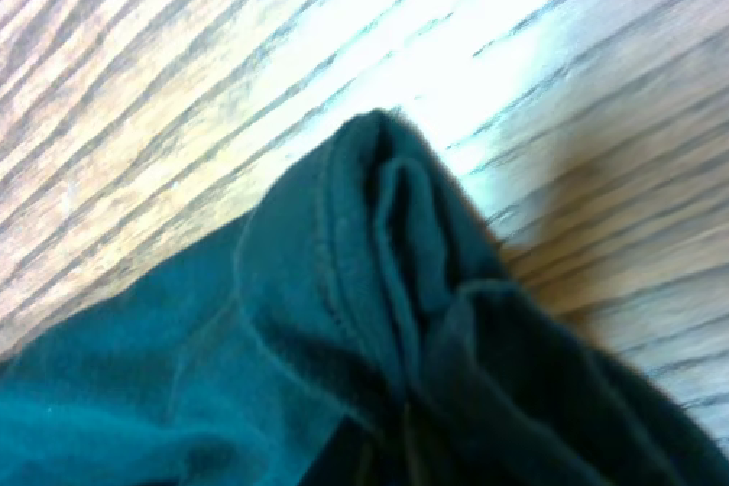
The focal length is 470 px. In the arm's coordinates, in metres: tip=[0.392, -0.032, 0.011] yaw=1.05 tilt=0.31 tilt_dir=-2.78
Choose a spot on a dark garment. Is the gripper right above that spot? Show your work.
Dark garment: pixel (342, 323)
Going straight down, the gripper lands at: (407, 379)
Offset right in the image ≈ -0.011 m
Offset up in the image ≈ 0.020 m
Image right, in the arm's axes = (cos(yaw), sin(yaw)) = (cos(1.05), sin(1.05)) = (0.498, 0.867)
Image up, in the arm's axes = (-sin(yaw), cos(yaw)) = (-0.867, 0.498)
Move = offset right · image right + offset up · image up = -0.011 · (0.498, 0.867) + 0.020 · (-0.867, 0.498) = (-0.023, 0.000) m
Goal = tip + move = (0.392, -0.032) + (-0.023, 0.000) = (0.369, -0.032) m
Distance to move = √((-0.023)² + 0.000²) = 0.023 m
Lined up (within 0.02 m)? 0.023 ≥ 0.02, so no
